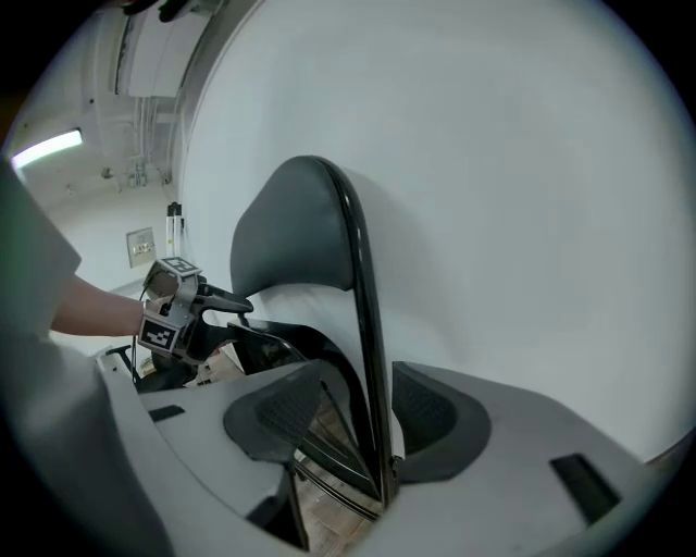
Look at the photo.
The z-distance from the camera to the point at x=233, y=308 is 26 cm.
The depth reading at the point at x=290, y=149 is 24 cm.
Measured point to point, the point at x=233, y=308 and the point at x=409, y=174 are 34 cm apart.
